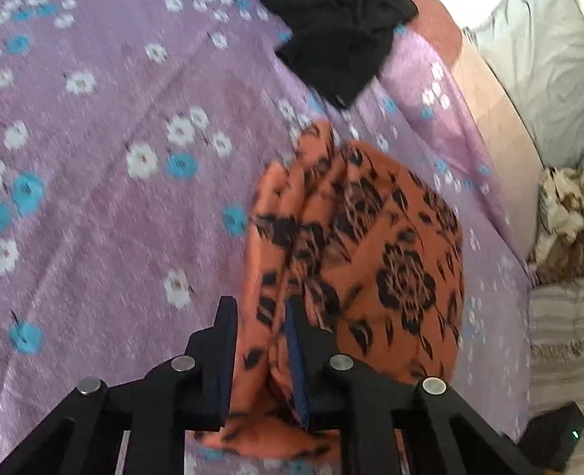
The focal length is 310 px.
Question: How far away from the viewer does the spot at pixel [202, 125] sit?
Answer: Roughly 22.7 cm.

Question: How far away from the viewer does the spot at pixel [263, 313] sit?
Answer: Roughly 16.6 cm.

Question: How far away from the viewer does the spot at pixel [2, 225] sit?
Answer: Roughly 11.5 cm.

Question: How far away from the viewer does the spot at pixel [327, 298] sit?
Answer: Roughly 17.5 cm.

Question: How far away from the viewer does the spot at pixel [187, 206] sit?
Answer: Roughly 19.7 cm.

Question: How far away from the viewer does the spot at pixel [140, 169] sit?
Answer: Roughly 18.3 cm.

